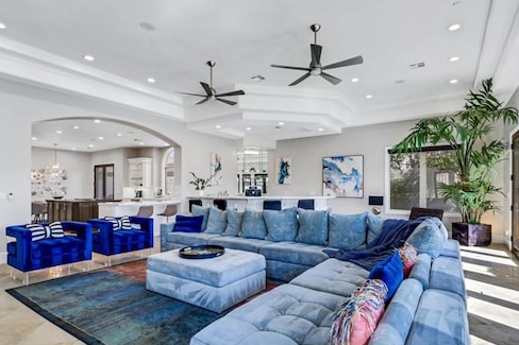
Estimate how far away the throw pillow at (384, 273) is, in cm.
168.9
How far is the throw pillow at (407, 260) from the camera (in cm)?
225.9
